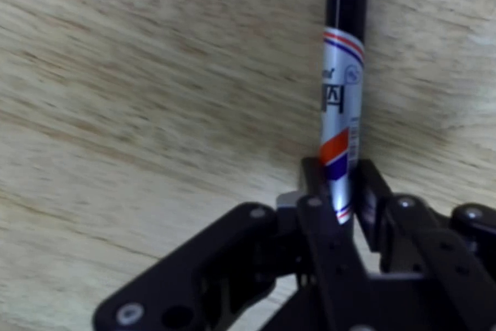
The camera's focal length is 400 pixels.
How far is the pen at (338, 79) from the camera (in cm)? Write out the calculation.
Real span ~ 1.5 cm
Edge pixels: (322, 79), (362, 81)
Apparent span = sqrt((362 - 322)**2 + (81 - 79)**2) = 40 px
Depth = focal length * real span / apparent span = 400 * 1.5 / 40 = 15.0 cm
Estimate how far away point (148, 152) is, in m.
0.170
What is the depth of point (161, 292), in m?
0.088
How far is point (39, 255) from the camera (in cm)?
18.2
